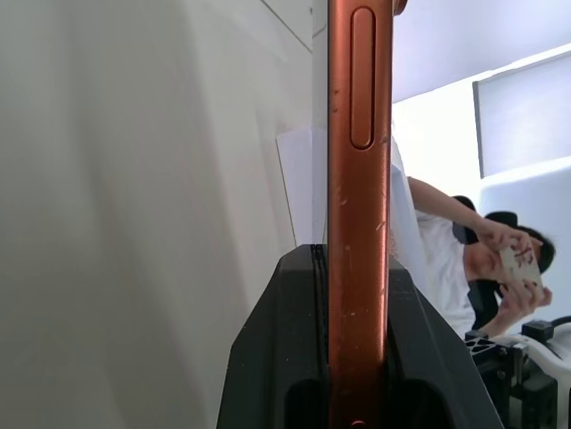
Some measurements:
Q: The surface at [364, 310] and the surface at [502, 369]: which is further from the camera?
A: surface at [502, 369]
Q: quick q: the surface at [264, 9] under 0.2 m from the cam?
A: No
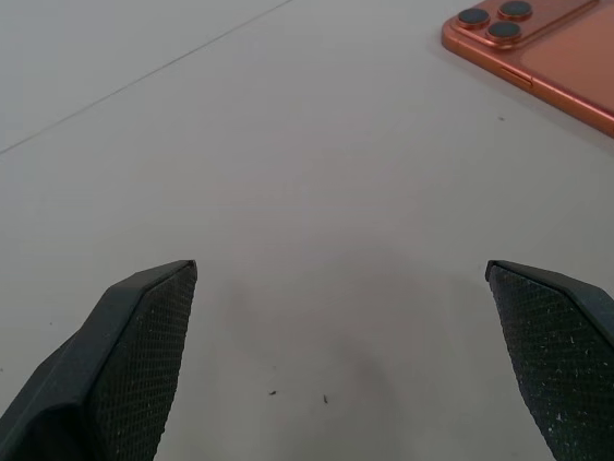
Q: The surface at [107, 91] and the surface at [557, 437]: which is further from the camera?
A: surface at [107, 91]
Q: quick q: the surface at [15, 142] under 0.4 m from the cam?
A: Yes
